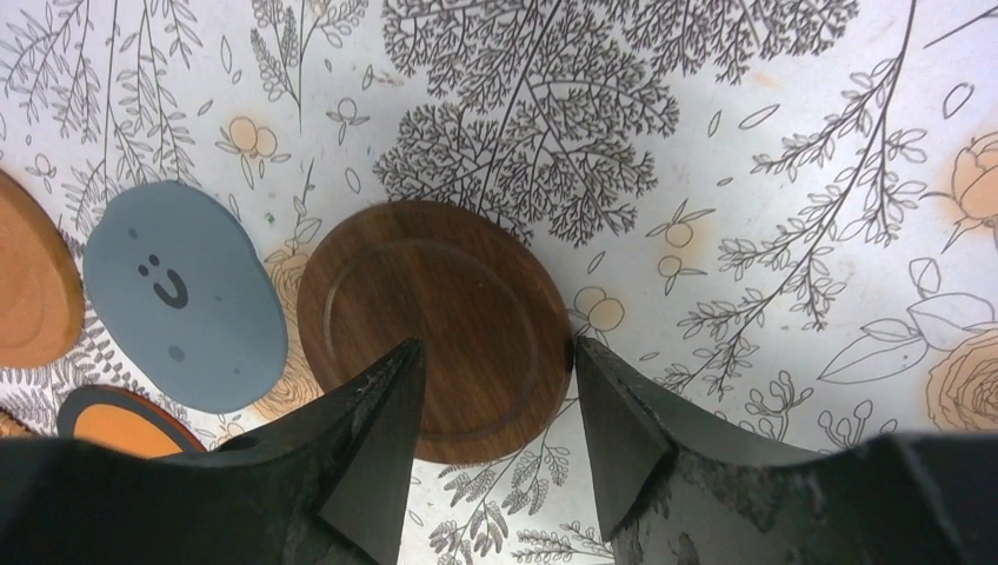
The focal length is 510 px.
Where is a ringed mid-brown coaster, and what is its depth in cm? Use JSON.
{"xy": [417, 271], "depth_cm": 15.0}
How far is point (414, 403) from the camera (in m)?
0.132
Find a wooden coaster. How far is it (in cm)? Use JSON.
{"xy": [39, 277], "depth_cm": 18.9}
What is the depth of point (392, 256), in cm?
15.1
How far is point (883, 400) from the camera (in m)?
0.136
